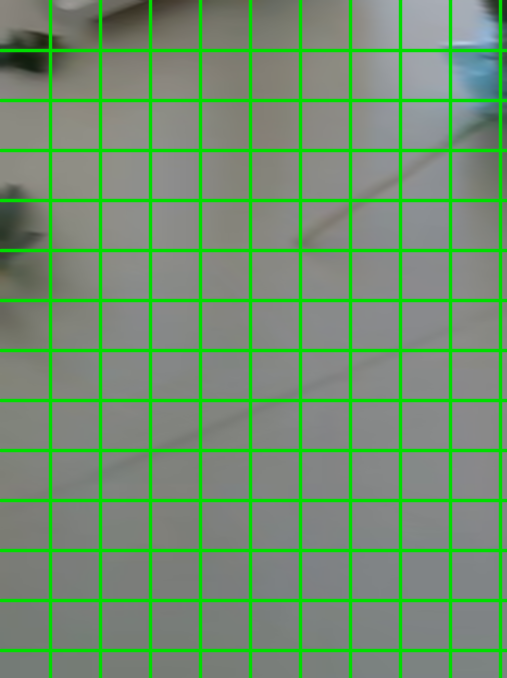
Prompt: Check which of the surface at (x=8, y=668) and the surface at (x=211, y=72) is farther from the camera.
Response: the surface at (x=211, y=72)

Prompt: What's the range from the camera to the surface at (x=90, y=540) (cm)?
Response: roughly 49 centimetres

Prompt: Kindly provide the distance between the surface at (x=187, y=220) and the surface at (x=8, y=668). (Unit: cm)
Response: roughly 34 centimetres

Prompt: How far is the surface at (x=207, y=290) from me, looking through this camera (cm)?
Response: roughly 56 centimetres

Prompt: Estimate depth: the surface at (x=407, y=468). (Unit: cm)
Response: roughly 46 centimetres

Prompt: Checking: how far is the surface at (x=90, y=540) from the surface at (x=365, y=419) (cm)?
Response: roughly 20 centimetres

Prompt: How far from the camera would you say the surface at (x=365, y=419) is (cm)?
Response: roughly 48 centimetres

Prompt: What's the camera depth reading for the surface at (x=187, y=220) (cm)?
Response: roughly 59 centimetres

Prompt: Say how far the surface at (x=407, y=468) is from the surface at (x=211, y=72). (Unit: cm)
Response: roughly 43 centimetres

